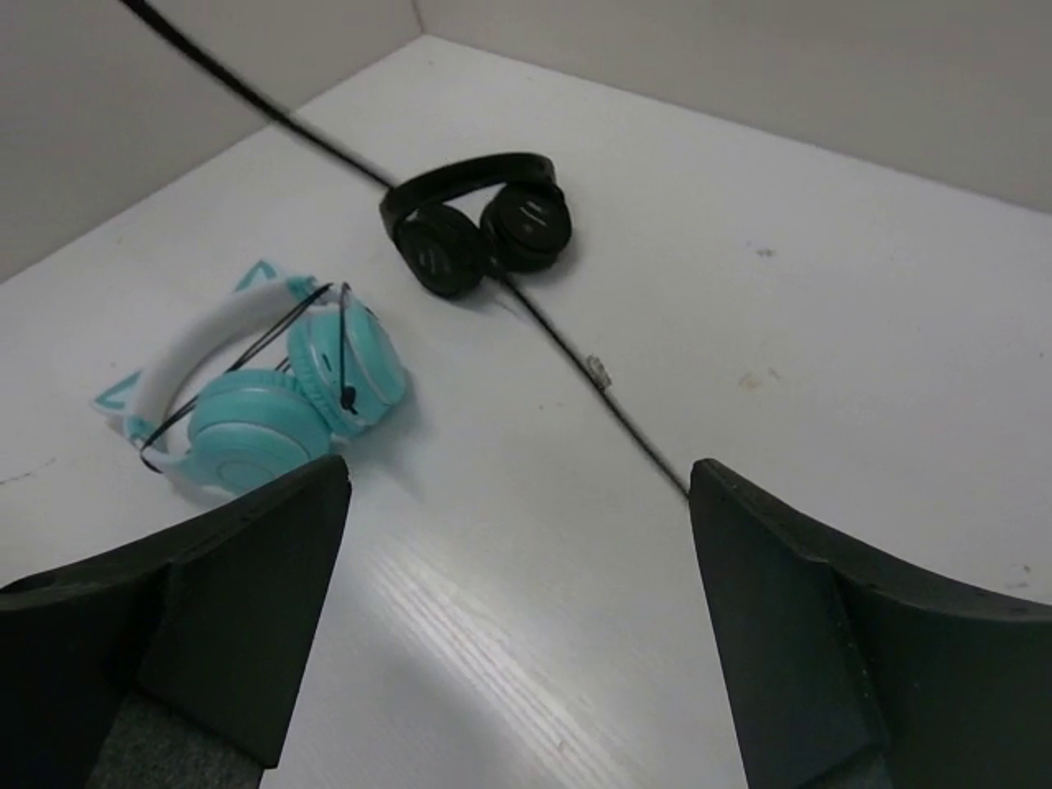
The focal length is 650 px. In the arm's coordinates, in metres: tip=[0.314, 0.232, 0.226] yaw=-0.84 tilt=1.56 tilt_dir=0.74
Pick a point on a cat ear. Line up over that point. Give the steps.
Cat ear: at (110, 403)
Where the gripper would land: (600, 708)
Error right in the picture ≈ -0.340 m
Error up in the picture ≈ 0.203 m
Picture right, in the arm's axes = (cos(yaw), sin(yaw)) = (cos(-0.84), sin(-0.84)) = (0.667, -0.745)
Picture up, in the arm's axes = (-sin(yaw), cos(yaw)) = (0.745, 0.667)
Move = error right × picture right + error up × picture up = -0.340 × (0.667, -0.745) + 0.203 × (0.745, 0.667) = (-0.076, 0.389) m
Target = tip + move = (0.314, 0.232) + (-0.076, 0.389) = (0.238, 0.621) m
Length of the move = √((-0.076)² + 0.389²) = 0.396 m
Lined up before the move (within 0.02 m)? 0.396 ≥ 0.02, so no
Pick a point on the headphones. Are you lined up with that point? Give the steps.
Headphones: at (523, 230)
Where the gripper would land: (600, 708)
Error right in the picture ≈ -0.037 m
Error up in the picture ≈ 0.319 m
Picture right, in the arm's axes = (cos(yaw), sin(yaw)) = (cos(-0.84), sin(-0.84)) = (0.667, -0.745)
Picture up, in the arm's axes = (-sin(yaw), cos(yaw)) = (0.745, 0.667)
Move = error right × picture right + error up × picture up = -0.037 × (0.667, -0.745) + 0.319 × (0.745, 0.667) = (0.213, 0.240) m
Target = tip + move = (0.314, 0.232) + (0.213, 0.240) = (0.527, 0.472) m
Length of the move = √(0.213² + 0.240²) = 0.321 m
Lined up (within 0.02 m)? 0.321 ≥ 0.02, so no
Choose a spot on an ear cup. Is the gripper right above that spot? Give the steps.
Ear cup: at (253, 431)
Where the gripper would land: (600, 708)
Error right in the picture ≈ -0.184 m
Error up in the picture ≈ 0.133 m
Picture right, in the arm's axes = (cos(yaw), sin(yaw)) = (cos(-0.84), sin(-0.84)) = (0.667, -0.745)
Picture up, in the arm's axes = (-sin(yaw), cos(yaw)) = (0.745, 0.667)
Move = error right × picture right + error up × picture up = -0.184 × (0.667, -0.745) + 0.133 × (0.745, 0.667) = (-0.024, 0.226) m
Target = tip + move = (0.314, 0.232) + (-0.024, 0.226) = (0.290, 0.458) m
Length of the move = √((-0.024)² + 0.226²) = 0.227 m
Lined up (within 0.02 m)? 0.227 ≥ 0.02, so no
